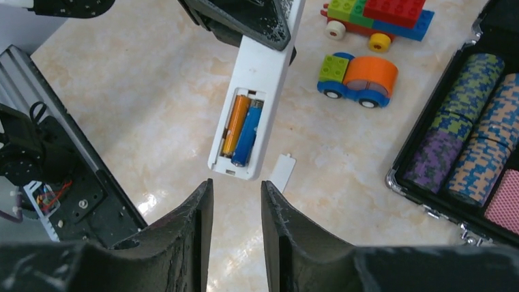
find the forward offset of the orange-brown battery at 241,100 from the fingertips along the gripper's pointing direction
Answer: About 7.7 cm along the axis.
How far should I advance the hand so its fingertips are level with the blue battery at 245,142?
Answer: About 5.1 cm.
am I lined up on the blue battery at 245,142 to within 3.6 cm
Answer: yep
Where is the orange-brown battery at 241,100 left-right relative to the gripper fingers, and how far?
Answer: Around 0.2 cm to the right.
